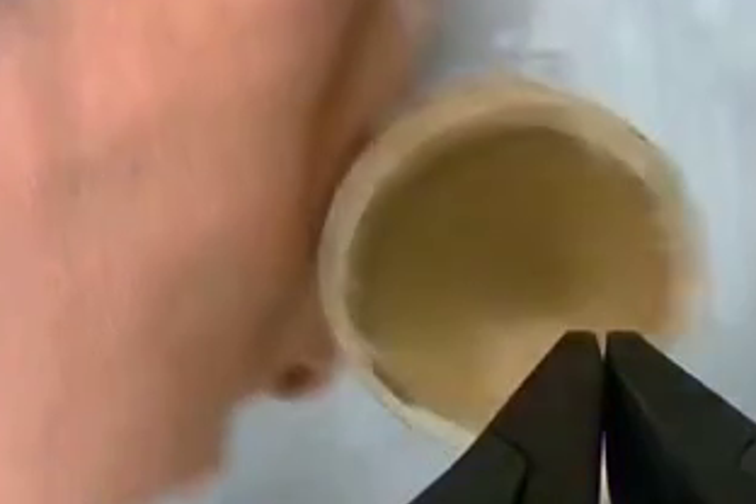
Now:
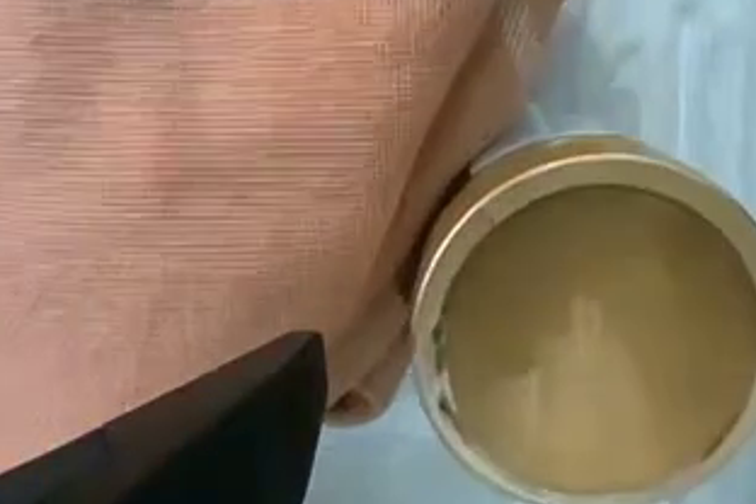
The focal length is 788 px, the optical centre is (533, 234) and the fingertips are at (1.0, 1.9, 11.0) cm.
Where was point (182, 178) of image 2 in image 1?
[71, 175]
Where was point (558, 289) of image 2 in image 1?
[470, 238]
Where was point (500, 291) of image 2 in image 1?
[414, 248]
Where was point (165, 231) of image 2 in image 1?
[61, 232]
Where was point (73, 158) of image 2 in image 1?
out of view
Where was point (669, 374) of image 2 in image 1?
[591, 306]
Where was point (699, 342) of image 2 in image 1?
[616, 271]
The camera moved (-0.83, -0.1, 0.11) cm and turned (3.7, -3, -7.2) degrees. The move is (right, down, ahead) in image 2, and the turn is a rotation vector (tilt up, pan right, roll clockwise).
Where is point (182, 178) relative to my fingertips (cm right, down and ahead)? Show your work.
Match in image 1: (71, 175)
Lens distortion: small
Without the rotation = (71, 175) rotated by (-3.7, 3, 7.2) degrees = (134, 174)
Disparity in x = 134 - 182 = -48 px
Pixels from centre = 134 - 533 = -399 px
Depth = (focal length * move right - pixels from centre * move ahead) / disparity = (788 * (-0.83) - (-399) * 0.11) / (-48) = (-654.04 - (-43.89)) / (-48) = -610.15 / (-48) = 12.7 cm
Right of the camera = (x - centre x) * depth / focal length = (182 - 533) * 12.7 / 788 = -5.7 cm
Down from the camera = (y - centre y) * depth / focal length = (178 - 234) * 12.7 / 788 = -0.9 cm
From the fingertips = (right, down, depth) - fingertips = (-5.7, -0.9, 12.7) - (1.0, 1.9, 11.0) = (-6.7, -2.8, 1.7) cm
Between the fingers? no
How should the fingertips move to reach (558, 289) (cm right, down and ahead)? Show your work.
Match in image 1: (470, 238)
Lens distortion: small
Without the rotation = (470, 238) rotated by (-3.7, 3, 7.2) degrees = (508, 283)
Disparity in x = 508 - 558 = -50 px
Pixels from centre = 508 - 533 = -25 px
Depth = (focal length * move right - pixels from centre * move ahead) / disparity = (788 * (-0.83) - (-25) * 0.11) / (-50) = (-654.04 - (-2.75)) / (-50) = -651.29 / (-50) = 13.0 cm
Right of the camera = (x - centre x) * depth / focal length = (558 - 533) * 13.0 / 788 = 0.4 cm
Down from the camera = (y - centre y) * depth / focal length = (289 - 234) * 13.0 / 788 = 0.9 cm
From the fingertips = (right, down, depth) - fingertips = (0.4, 0.9, 13.0) - (1.0, 1.9, 11.0) = (-0.6, -1.0, 2.0) cm
Between the fingers? no
